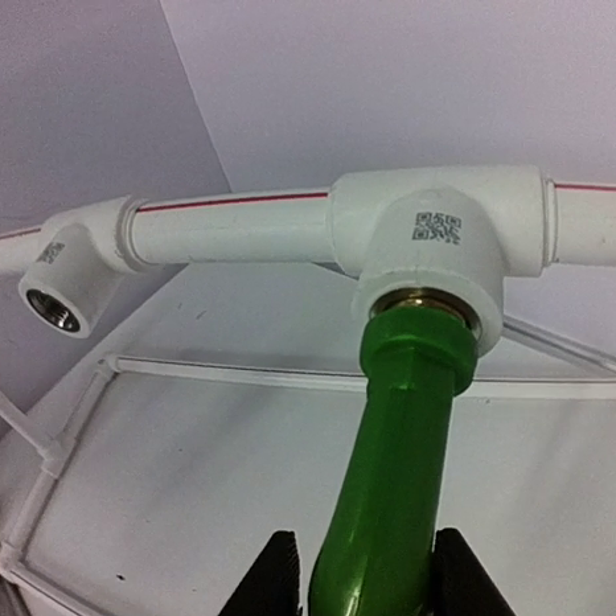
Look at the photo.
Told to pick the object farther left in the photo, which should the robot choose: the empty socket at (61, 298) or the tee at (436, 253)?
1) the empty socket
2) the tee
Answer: 1)
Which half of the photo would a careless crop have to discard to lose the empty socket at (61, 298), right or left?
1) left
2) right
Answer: 1)
